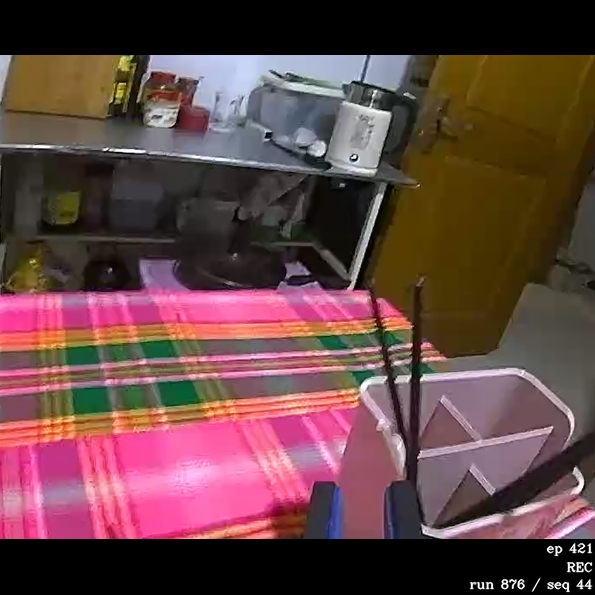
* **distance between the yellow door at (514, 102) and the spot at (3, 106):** 1.59 m
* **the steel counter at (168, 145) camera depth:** 1.24 m
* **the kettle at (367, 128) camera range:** 1.34 m
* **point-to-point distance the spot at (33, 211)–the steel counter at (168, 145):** 0.47 m
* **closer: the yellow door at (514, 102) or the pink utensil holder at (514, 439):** the pink utensil holder
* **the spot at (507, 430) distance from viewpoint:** 0.37 m
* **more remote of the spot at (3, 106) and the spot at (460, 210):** the spot at (460, 210)
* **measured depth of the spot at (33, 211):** 1.38 m
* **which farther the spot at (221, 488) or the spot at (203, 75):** the spot at (203, 75)
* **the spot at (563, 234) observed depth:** 3.33 m
